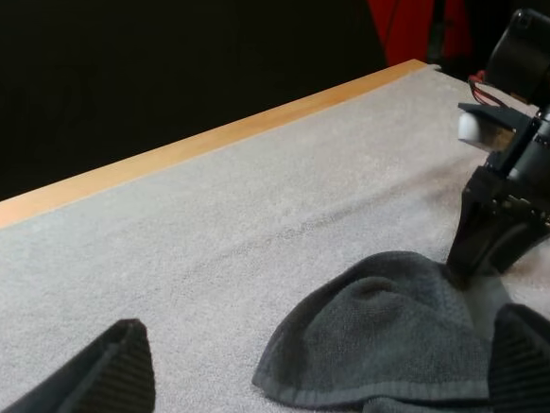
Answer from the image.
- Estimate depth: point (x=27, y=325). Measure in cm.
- about 51.5 cm
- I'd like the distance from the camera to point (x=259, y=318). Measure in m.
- about 0.493 m
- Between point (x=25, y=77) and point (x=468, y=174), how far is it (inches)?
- about 33.5 in
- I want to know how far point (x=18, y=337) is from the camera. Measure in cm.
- about 50.4 cm
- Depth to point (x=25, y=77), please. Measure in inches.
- about 43.4 in
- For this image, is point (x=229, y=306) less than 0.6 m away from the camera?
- yes
